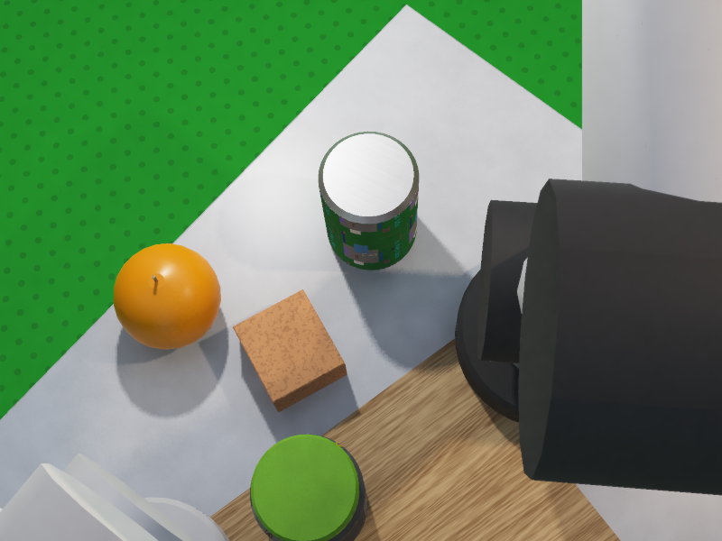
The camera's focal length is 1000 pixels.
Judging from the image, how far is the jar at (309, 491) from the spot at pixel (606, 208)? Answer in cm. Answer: 38.1 cm
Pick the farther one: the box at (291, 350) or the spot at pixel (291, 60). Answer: the spot at pixel (291, 60)
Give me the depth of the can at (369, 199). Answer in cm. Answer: 71.7 cm
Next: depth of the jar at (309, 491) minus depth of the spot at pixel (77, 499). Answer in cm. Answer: 28.2 cm
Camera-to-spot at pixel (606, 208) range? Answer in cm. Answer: 32.8 cm
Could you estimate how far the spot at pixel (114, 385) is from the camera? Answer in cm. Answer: 79.1 cm
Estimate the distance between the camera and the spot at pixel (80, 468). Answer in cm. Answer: 54.7 cm
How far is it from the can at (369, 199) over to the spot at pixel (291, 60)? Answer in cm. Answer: 96.3 cm
